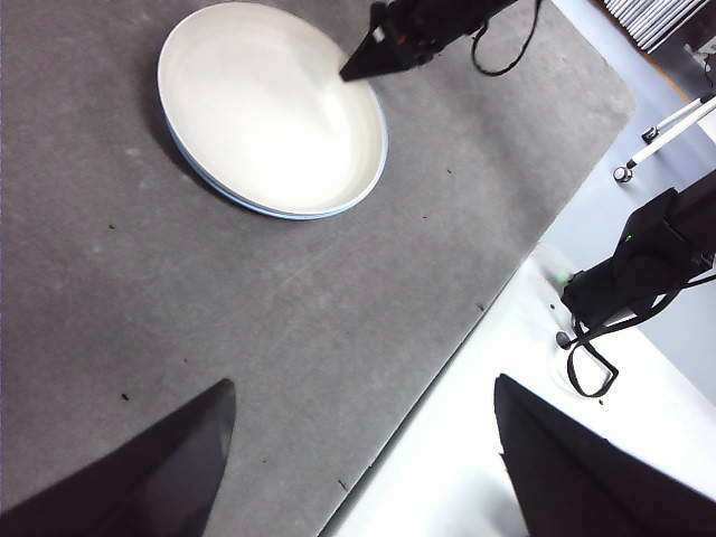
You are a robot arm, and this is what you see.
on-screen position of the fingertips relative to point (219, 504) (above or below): above
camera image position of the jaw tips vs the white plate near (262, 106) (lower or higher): lower
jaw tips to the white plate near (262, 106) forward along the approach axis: 39.5cm
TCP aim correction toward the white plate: left by 9.8cm, up by 4.7cm
